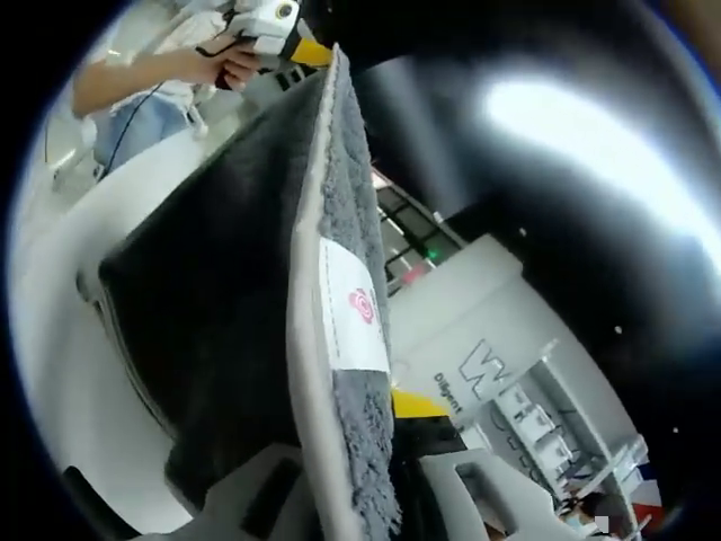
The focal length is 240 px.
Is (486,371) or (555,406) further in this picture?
(486,371)

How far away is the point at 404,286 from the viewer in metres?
2.946

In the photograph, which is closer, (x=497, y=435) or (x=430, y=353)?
(x=497, y=435)

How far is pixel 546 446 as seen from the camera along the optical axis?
1238mm

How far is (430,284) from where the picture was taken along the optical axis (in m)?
2.862

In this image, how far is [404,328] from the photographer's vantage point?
2757mm

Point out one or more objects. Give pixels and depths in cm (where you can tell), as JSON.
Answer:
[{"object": "pink rose", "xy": [357, 307]}, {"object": "dark grey towel", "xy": [358, 220]}, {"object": "white table", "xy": [56, 327]}, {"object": "lettered wall", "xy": [479, 365], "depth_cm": 239.8}]

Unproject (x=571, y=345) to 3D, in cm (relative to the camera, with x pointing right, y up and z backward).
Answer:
(232.6, -77.6, -203.4)

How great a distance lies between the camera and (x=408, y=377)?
8.586 ft

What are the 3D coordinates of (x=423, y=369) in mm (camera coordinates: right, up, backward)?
(556, -1036, -2602)

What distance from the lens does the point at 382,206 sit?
4.651 meters

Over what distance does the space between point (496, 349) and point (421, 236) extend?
7.726ft

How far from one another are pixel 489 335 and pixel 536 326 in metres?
0.623

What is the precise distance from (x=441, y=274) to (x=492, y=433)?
78.36 inches

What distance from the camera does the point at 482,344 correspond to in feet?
8.162

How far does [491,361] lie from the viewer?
93.22 inches

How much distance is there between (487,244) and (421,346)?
1555 mm
